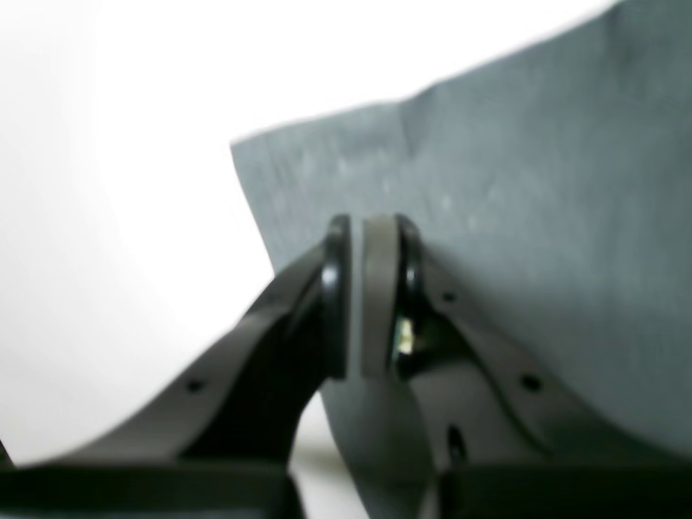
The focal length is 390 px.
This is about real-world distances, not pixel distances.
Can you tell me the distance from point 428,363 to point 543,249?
7.4 cm

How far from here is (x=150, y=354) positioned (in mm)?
202

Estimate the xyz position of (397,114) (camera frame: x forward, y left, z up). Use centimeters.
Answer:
(14.0, -1.9, 5.2)

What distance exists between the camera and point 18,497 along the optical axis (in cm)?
3.9

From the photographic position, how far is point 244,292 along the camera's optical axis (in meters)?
0.177

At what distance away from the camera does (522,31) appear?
0.398ft

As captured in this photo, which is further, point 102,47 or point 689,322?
point 102,47

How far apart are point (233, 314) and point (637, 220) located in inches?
6.42

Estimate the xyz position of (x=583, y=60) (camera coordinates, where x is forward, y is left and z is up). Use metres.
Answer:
(0.118, -0.074, 0.062)

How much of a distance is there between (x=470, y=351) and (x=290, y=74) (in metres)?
0.124

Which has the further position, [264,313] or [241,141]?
[241,141]

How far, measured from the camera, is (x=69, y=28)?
17.7cm

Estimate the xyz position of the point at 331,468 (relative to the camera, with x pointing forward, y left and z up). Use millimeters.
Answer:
(185, 7, -100)

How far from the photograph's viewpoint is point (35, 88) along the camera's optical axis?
7.48 inches

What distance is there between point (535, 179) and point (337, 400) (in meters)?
0.122

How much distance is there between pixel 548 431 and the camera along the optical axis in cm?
5.2

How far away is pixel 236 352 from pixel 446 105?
0.109 meters

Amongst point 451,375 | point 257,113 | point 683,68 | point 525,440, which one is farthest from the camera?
point 257,113

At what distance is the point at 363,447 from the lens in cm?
17.7

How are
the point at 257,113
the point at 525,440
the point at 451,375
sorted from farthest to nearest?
the point at 257,113
the point at 451,375
the point at 525,440

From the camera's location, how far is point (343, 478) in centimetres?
18.4

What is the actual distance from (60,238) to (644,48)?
25.7cm

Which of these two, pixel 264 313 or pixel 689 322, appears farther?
pixel 689 322
